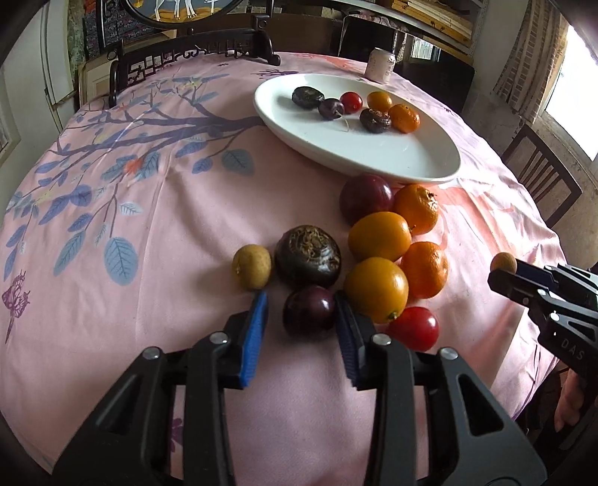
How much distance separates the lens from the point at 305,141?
0.161 m

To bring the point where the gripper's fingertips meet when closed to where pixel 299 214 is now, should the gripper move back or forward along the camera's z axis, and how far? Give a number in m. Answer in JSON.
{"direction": "forward", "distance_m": 0.034}

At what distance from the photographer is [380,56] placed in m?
0.389

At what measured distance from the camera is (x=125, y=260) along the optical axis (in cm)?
12.3

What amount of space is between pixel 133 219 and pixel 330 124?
0.734ft

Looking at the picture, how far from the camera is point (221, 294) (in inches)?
4.87

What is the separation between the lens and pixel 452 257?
165 mm

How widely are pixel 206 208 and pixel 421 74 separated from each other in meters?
2.269

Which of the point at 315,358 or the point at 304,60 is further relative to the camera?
the point at 304,60

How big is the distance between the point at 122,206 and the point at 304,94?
0.235m

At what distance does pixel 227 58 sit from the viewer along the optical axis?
16.81 inches

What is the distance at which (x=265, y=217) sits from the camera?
0.158 metres

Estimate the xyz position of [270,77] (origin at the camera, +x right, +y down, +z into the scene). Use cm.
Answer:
(-5.0, -28.1, 33.2)

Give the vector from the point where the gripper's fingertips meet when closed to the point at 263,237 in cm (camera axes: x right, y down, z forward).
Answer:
(-2.3, -3.4, 1.8)

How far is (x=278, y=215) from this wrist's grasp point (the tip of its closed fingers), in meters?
0.060

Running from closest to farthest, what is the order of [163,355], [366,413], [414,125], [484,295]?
[163,355] < [366,413] < [484,295] < [414,125]

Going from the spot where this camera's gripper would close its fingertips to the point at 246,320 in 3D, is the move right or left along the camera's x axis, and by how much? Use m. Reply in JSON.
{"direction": "left", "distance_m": 0.022}

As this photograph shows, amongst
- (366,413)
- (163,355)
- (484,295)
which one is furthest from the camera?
(484,295)

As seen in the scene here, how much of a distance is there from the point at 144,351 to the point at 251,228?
0.342 feet

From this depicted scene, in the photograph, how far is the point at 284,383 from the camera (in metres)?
0.100

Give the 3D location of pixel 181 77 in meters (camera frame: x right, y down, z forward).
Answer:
(-0.229, -0.311, 0.325)

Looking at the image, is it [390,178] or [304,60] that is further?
[304,60]

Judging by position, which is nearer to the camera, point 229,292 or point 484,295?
point 229,292

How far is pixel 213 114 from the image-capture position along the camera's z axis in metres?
0.238

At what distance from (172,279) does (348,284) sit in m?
0.102

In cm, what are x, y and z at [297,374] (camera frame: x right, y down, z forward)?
(-0.1, 7.1, 10.3)
